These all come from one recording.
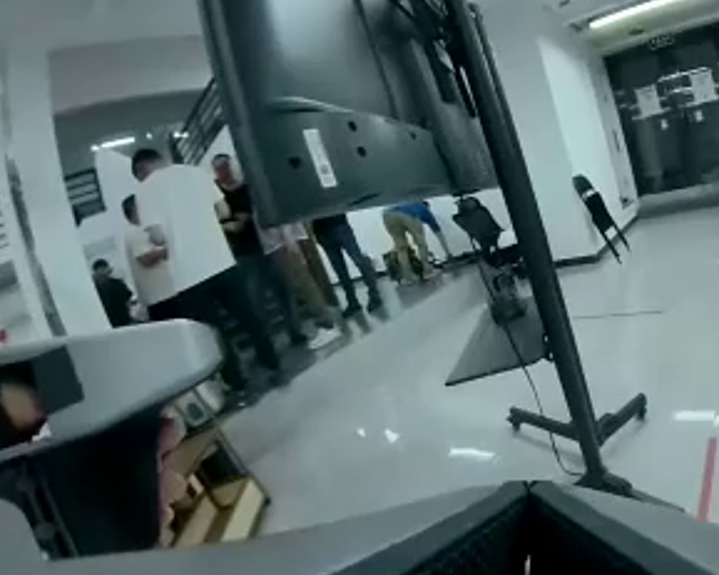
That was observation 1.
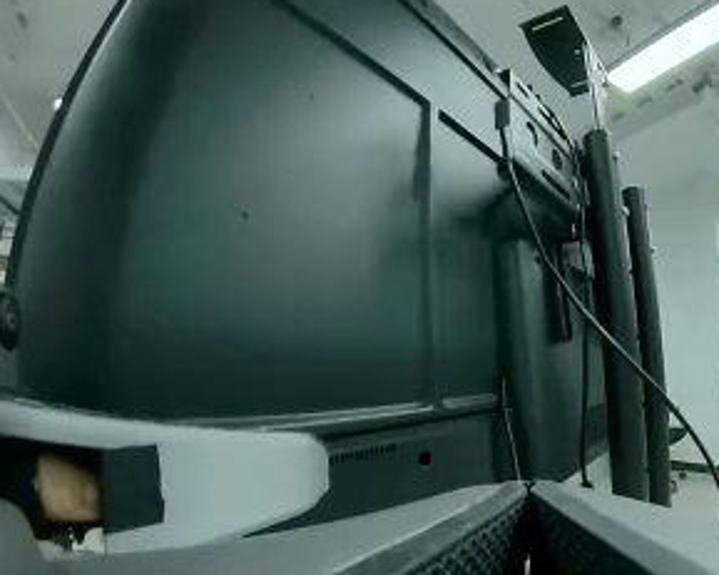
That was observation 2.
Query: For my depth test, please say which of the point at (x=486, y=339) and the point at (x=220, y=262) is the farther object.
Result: the point at (x=486, y=339)
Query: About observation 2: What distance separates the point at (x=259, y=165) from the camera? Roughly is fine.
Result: approximately 0.3 m
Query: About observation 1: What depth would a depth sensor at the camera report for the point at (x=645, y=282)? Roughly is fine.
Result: approximately 2.3 m
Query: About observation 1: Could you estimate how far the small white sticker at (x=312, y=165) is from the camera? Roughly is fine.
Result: approximately 0.4 m
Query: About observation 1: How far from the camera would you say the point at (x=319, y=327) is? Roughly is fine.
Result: approximately 3.2 m
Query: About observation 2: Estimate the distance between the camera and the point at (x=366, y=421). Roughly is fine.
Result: approximately 0.3 m
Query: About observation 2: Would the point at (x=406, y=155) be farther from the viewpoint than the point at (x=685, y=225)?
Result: no
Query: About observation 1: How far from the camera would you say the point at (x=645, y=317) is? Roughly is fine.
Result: approximately 1.8 m
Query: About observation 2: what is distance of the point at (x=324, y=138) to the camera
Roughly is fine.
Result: approximately 0.3 m
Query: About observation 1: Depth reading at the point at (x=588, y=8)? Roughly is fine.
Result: approximately 3.1 m
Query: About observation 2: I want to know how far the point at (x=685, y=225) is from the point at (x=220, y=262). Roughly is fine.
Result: approximately 3.8 m
